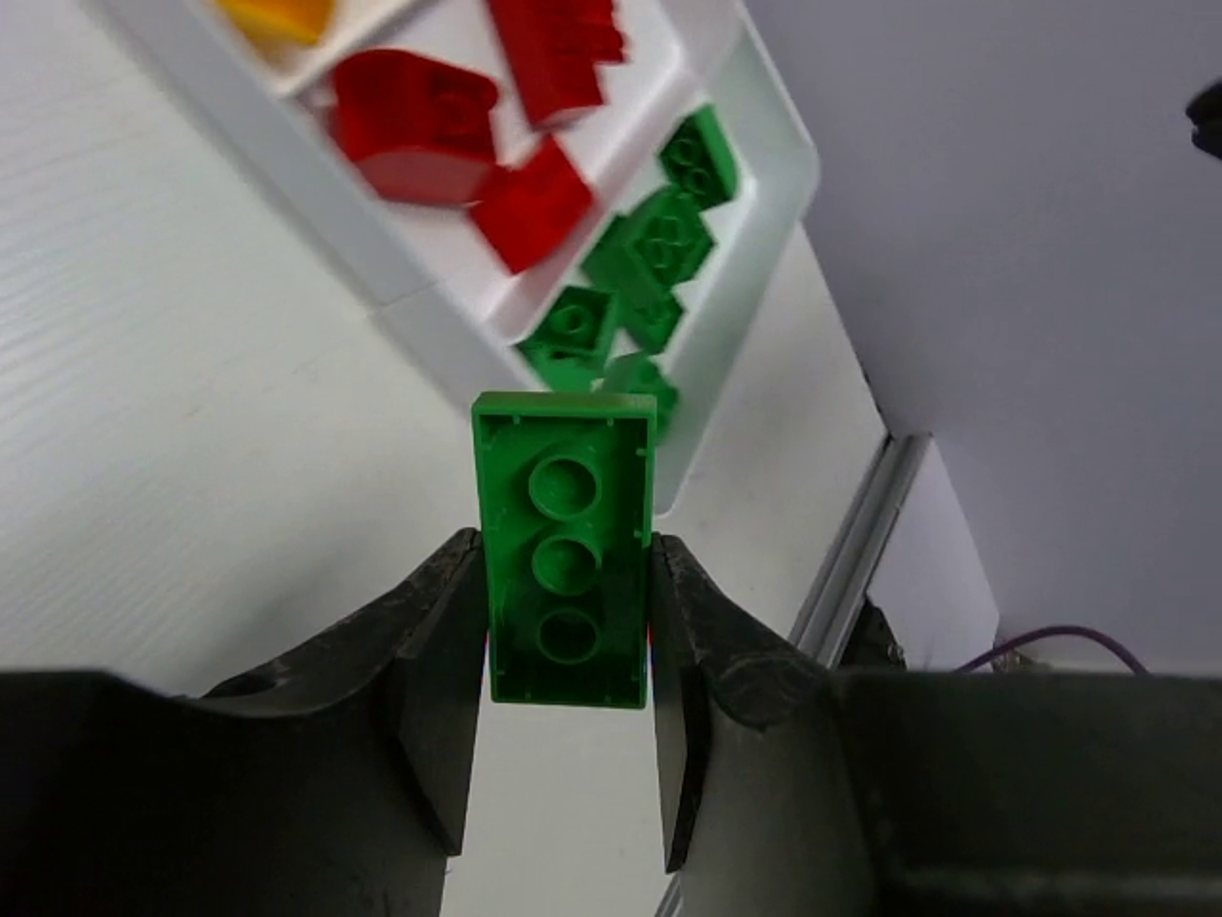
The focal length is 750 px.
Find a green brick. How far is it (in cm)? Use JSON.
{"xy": [634, 373], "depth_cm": 33.4}
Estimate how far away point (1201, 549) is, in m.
0.575
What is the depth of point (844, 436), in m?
0.529
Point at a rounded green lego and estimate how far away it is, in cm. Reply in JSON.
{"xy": [566, 639], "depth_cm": 14.2}
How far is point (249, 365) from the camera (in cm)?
23.4
